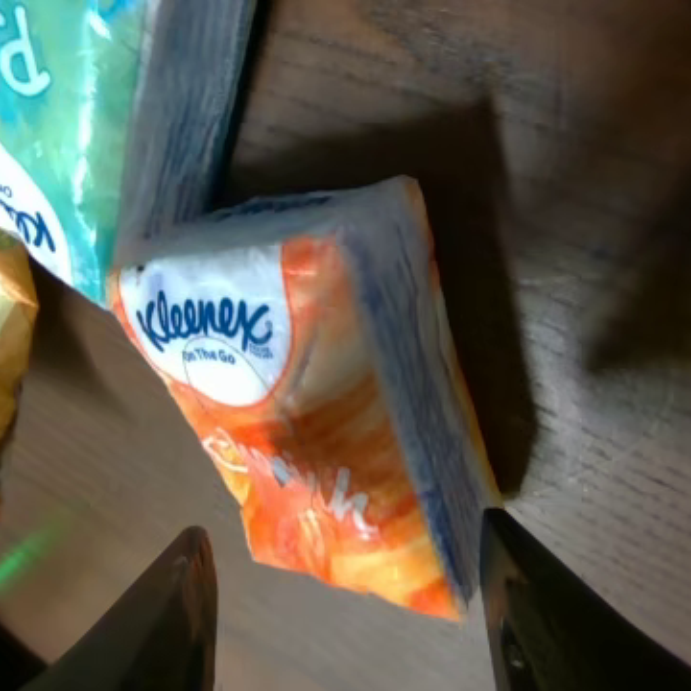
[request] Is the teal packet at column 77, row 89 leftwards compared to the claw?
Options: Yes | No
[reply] Yes
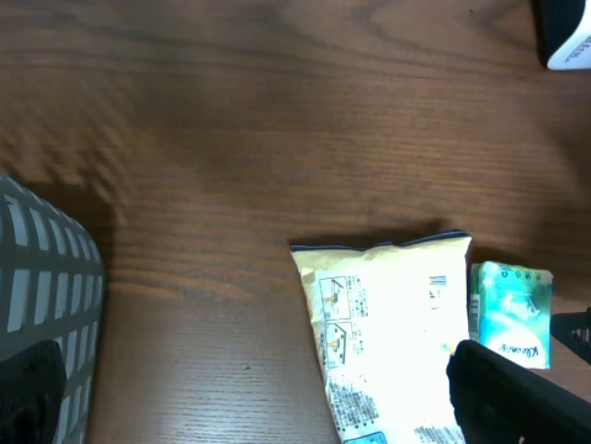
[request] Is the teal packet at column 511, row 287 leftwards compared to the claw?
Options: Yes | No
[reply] No
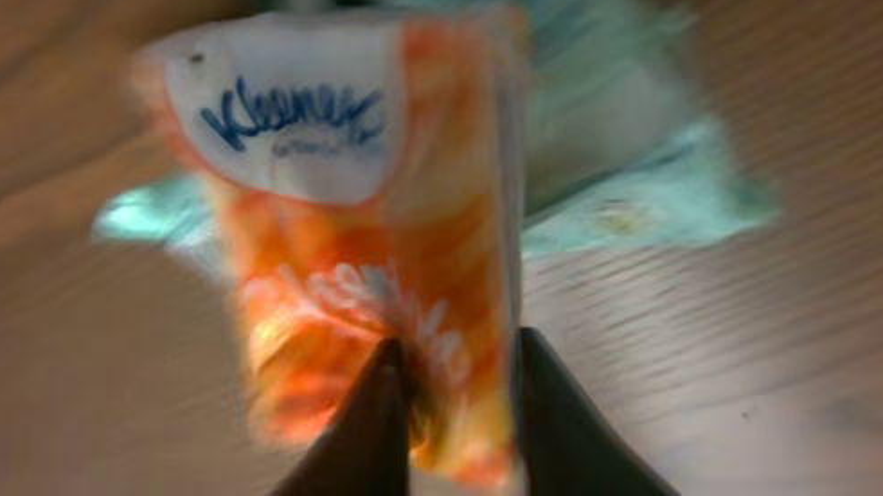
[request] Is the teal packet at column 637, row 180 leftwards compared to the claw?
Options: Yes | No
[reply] No
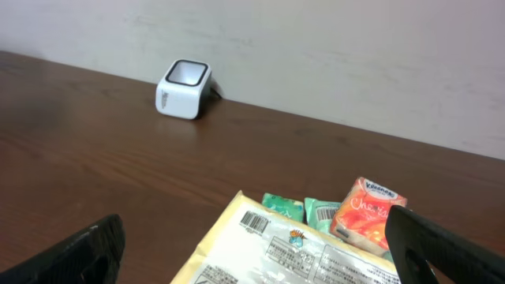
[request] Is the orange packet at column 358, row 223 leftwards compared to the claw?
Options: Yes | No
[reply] No
